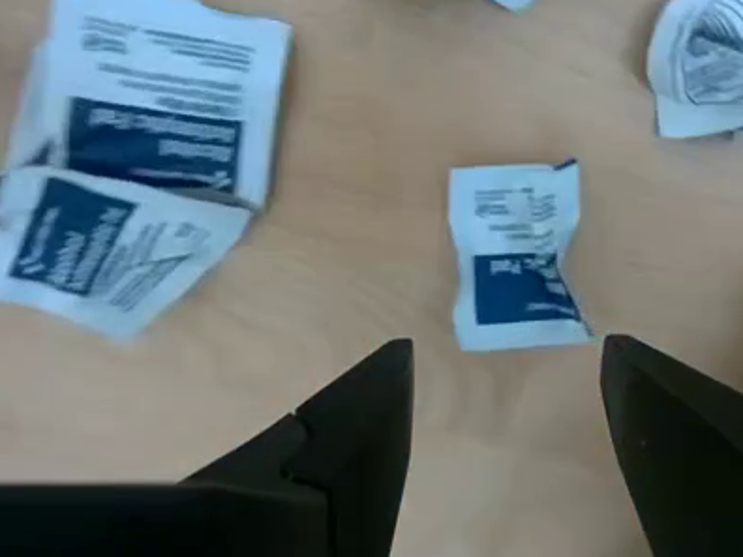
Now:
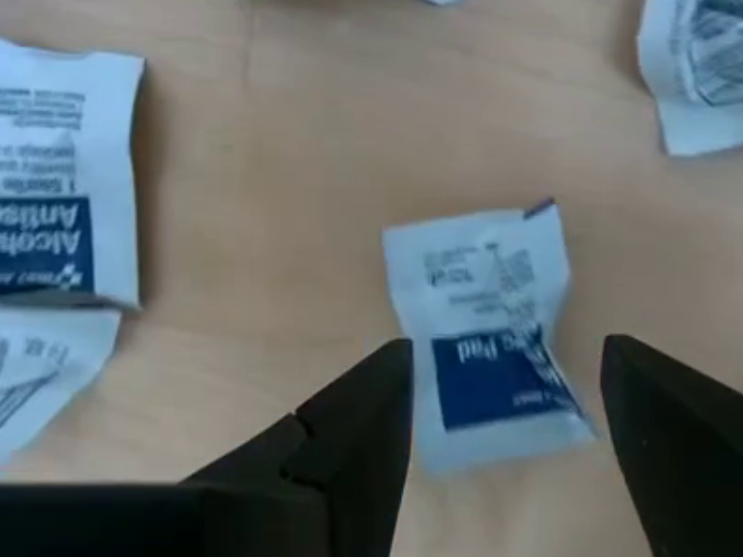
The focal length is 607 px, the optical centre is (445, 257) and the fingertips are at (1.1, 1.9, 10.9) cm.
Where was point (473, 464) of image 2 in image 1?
[494, 349]
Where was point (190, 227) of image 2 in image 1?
[308, 153]
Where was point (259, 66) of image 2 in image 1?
[375, 40]
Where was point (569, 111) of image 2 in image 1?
[592, 97]
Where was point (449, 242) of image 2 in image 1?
[495, 184]
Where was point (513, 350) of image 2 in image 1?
[532, 269]
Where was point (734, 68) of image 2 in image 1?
[712, 79]
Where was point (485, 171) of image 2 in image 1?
[527, 134]
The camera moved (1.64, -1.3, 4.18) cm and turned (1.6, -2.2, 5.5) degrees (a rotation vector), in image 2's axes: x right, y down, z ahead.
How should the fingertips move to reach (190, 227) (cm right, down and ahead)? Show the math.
In image 1: (308, 153)
Lens distortion: small
Without the rotation = (308, 153) rotated by (-1.6, 2.2, -5.5) degrees = (324, 183)
Disparity in x = 324 - 190 = 134 px
Pixels from centre = 324 - 445 = -121 px
Depth = (focal length * move right - pixels from centre * move ahead) / disparity = (607 * 1.64 - (-121) * 4.18) / 134 = (995.48 - (-505.78)) / 134 = 1501.26 / 134 = 11.2 cm
Right of the camera = (x - centre x) * depth / focal length = (190 - 445) * 11.2 / 607 = -4.7 cm
Down from the camera = (y - centre y) * depth / focal length = (227 - 257) * 11.2 / 607 = -0.6 cm
From the fingertips = (right, down, depth) - fingertips = (-4.7, -0.6, 11.2) - (1.1, 1.9, 10.9) = (-5.8, -2.5, 0.3) cm
Between the fingers? no
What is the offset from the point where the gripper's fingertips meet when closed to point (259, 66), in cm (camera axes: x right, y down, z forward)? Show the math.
In image 1: (375, 40)
Lens distortion: small
Without the rotation = (375, 40) rotated by (-1.6, 2.2, -5.5) degrees = (380, 66)
Disparity in x = 380 - 259 = 121 px
Pixels from centre = 380 - 445 = -65 px
Depth = (focal length * move right - pixels from centre * move ahead) / disparity = (607 * 1.64 - (-65) * 4.18) / 121 = (995.48 - (-271.7)) / 121 = 1267.18 / 121 = 10.5 cm
Right of the camera = (x - centre x) * depth / focal length = (259 - 445) * 10.5 / 607 = -3.2 cm
Down from the camera = (y - centre y) * depth / focal length = (66 - 257) * 10.5 / 607 = -3.3 cm
From the fingertips = (right, down, depth) - fingertips = (-3.2, -3.3, 10.5) - (1.1, 1.9, 10.9) = (-4.3, -5.2, -0.4) cm
Between the fingers? no
